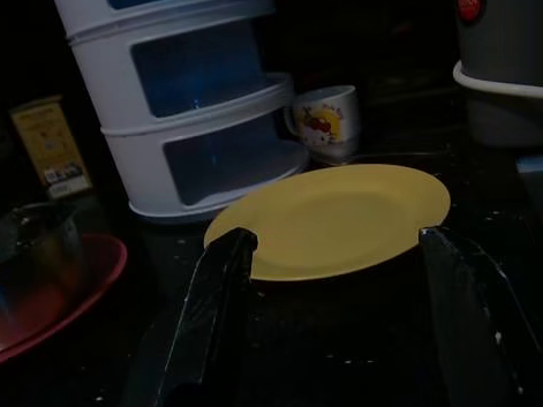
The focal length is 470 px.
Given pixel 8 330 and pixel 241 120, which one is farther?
pixel 241 120

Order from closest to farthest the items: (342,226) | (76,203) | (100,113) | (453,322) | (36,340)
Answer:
(453,322)
(36,340)
(342,226)
(100,113)
(76,203)

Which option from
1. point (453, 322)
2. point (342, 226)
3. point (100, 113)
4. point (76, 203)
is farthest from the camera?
point (76, 203)

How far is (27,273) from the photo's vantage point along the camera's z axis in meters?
0.37

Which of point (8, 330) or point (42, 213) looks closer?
point (8, 330)

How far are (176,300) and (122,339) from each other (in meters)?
0.29

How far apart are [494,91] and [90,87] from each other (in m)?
0.41

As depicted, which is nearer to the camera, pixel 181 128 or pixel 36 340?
pixel 36 340

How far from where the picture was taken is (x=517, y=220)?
361mm

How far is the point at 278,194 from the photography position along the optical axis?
0.49 meters

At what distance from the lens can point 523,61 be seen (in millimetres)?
438

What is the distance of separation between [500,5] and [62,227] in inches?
17.31

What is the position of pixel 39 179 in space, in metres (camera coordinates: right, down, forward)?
(-0.330, -0.035, 0.697)

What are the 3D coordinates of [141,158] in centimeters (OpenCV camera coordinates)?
(-13.4, -4.7, 49.6)

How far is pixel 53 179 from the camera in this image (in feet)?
2.29

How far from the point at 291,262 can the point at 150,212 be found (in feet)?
0.70

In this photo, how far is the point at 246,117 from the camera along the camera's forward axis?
1.582 feet

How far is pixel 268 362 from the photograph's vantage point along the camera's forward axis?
0.936 feet

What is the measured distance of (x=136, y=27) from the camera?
44.0 cm

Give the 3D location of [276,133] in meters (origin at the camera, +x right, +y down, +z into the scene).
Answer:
(0.007, -0.099, 0.656)

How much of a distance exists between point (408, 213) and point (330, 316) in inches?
5.20

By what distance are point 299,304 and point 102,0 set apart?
32.3cm

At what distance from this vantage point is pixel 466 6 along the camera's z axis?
45.1 centimetres
